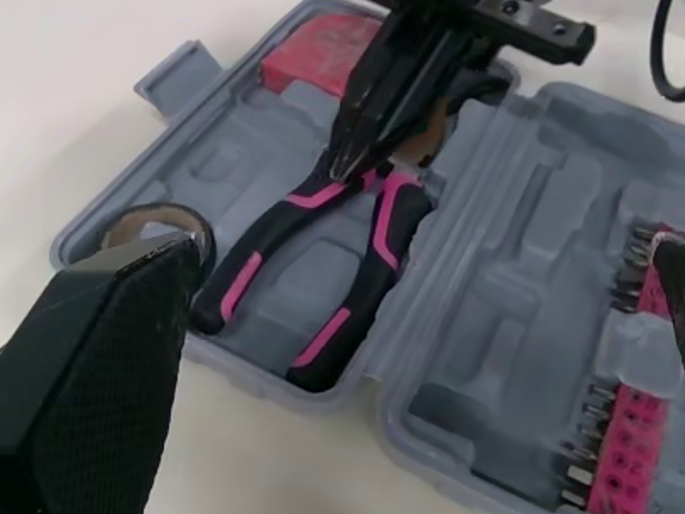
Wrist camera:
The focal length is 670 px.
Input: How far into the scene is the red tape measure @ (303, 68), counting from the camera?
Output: It's 30.4 cm away.
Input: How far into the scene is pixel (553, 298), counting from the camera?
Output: It's 25.0 cm away.
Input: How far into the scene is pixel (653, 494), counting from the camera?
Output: It's 21.0 cm away.
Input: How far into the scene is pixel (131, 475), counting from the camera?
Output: It's 7.8 cm away.
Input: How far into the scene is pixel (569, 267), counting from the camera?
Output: It's 25.8 cm away.
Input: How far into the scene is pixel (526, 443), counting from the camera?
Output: It's 21.9 cm away.
